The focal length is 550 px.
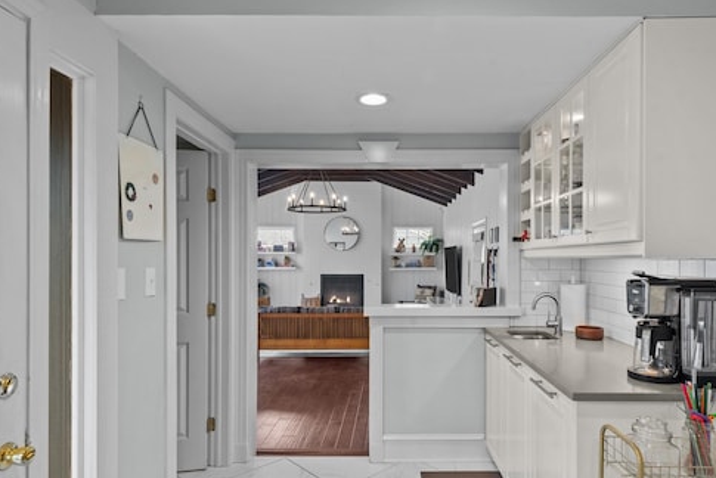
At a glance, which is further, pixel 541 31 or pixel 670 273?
pixel 670 273

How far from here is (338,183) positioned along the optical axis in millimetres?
10557

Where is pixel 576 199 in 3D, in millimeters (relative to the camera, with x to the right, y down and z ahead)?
(1024, -182, 2514)

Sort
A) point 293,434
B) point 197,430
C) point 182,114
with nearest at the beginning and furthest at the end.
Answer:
point 182,114, point 197,430, point 293,434

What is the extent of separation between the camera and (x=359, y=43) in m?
2.16

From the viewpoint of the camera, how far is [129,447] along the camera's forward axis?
89.1 inches

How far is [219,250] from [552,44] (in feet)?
7.84

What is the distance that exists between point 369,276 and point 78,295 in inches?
337

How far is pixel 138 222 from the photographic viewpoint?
2.29 meters

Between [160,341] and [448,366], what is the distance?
6.20ft

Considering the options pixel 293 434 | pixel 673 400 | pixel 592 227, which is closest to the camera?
pixel 673 400

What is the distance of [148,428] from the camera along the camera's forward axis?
244cm

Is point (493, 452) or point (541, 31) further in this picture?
point (493, 452)

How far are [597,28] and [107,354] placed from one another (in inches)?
84.6

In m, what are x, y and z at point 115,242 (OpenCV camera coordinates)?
(-0.91, 0.02, 2.12)

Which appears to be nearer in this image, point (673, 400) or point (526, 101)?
point (673, 400)

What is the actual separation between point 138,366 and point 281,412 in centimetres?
285

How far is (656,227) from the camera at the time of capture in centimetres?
187

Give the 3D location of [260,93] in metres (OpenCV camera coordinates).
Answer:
(-0.49, -0.74, 2.85)

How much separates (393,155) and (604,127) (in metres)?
1.70

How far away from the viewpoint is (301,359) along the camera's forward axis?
7.80m

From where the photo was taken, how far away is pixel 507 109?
10.1 ft

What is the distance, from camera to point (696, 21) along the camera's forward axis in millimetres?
1888
